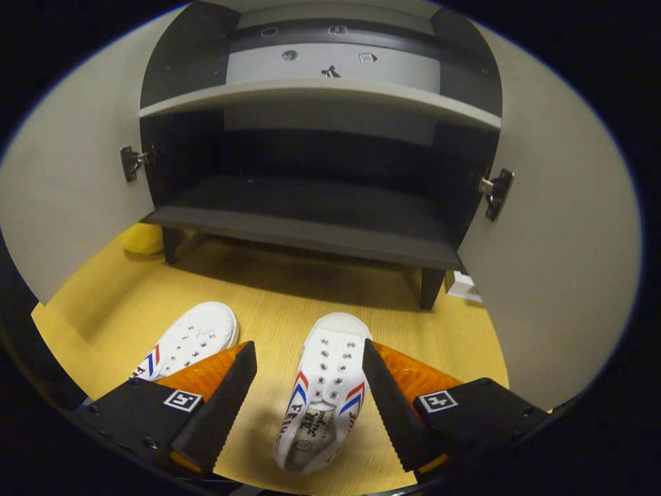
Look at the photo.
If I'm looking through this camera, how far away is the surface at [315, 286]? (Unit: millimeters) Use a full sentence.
The distance from the camera to the surface at [315, 286] comes out to 341 millimetres.
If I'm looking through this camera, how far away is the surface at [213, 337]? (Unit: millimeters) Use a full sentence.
The distance from the camera to the surface at [213, 337] comes out to 202 millimetres.
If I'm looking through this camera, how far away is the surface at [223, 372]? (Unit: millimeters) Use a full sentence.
The distance from the camera to the surface at [223, 372] comes out to 93 millimetres.
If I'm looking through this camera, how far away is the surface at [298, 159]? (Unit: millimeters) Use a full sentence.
The distance from the camera to the surface at [298, 159] comes out to 465 millimetres.
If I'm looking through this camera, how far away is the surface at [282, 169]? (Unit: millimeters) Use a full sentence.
The distance from the camera to the surface at [282, 169] comes out to 480 millimetres.
